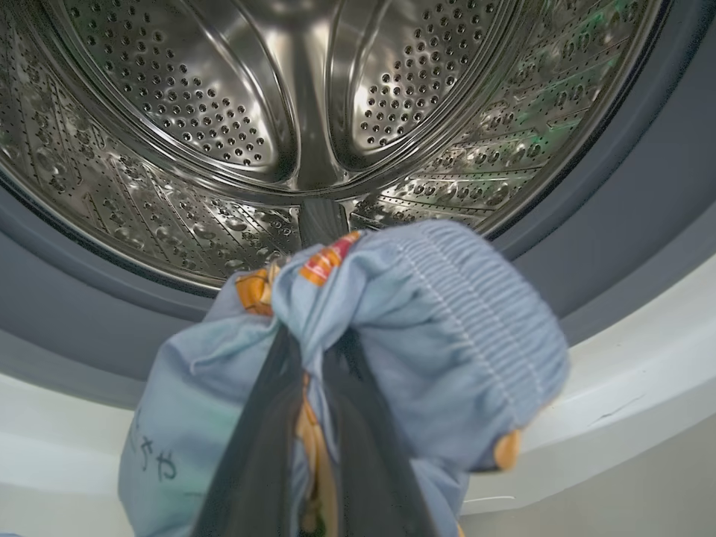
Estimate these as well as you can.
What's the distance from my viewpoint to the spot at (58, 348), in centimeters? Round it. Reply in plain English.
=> The distance between the lens and the spot at (58, 348) is 15 cm.
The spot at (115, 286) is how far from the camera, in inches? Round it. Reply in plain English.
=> Seen from the camera, the spot at (115, 286) lies at a depth of 7 in.
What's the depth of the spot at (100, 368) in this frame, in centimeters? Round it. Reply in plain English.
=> The distance from the camera to the spot at (100, 368) is 16 cm.
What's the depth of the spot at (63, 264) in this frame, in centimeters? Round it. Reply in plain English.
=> The spot at (63, 264) sits 17 cm from the camera.
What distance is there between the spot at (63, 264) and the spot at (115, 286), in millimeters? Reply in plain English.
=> As the crow flies, the spot at (63, 264) to the spot at (115, 286) is 28 mm.
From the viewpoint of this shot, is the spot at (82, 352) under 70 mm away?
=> Nope.
